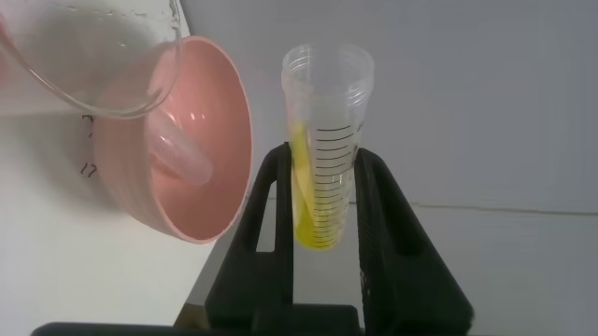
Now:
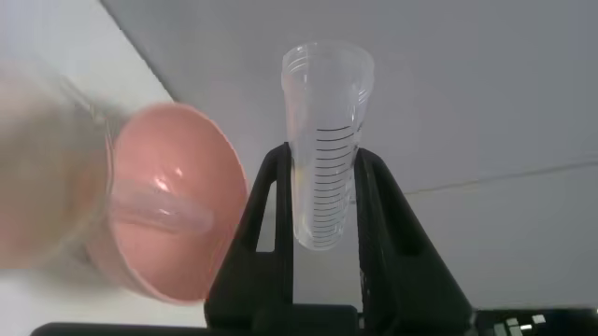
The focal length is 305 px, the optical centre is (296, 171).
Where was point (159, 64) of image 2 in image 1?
[195, 12]
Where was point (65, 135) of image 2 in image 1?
[99, 41]
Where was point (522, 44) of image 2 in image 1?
[524, 85]
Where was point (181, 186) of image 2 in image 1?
[191, 129]
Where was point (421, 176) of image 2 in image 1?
[406, 187]
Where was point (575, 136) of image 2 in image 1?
[542, 180]
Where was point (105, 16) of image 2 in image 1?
out of view
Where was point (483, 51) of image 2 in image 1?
[491, 83]
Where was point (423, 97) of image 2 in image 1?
[430, 111]
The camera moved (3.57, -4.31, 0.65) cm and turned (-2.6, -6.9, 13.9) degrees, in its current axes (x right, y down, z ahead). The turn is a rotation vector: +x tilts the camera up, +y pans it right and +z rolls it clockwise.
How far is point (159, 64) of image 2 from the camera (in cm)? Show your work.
Same point in image 1: (195, 12)
Lens distortion: small
With the camera's turn undone = (195, 12) rotated by (2.6, 6.9, -13.9) degrees = (196, 25)
Parallax in y = 25 - 64 = -39 px
Pixels from centre = 25 - 171 = -146 px
Depth = (focal length * move down - pixels from centre * move ahead) / parallax = (305 * (-4.31) - (-146) * 0.65) / (-39) = (-1314.55 - (-94.9)) / (-39) = -1219.65 / (-39) = 31.3 cm
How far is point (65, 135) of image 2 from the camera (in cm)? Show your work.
Same point in image 1: (99, 41)
Lens distortion: small
With the camera's turn undone = (99, 41) rotated by (2.6, 6.9, -13.9) degrees = (120, 79)
Parallax in y = 79 - 135 = -56 px
Pixels from centre = 79 - 171 = -92 px
Depth = (focal length * move down - pixels from centre * move ahead) / parallax = (305 * (-4.31) - (-92) * 0.65) / (-56) = (-1314.55 - (-59.8)) / (-56) = -1254.75 / (-56) = 22.4 cm
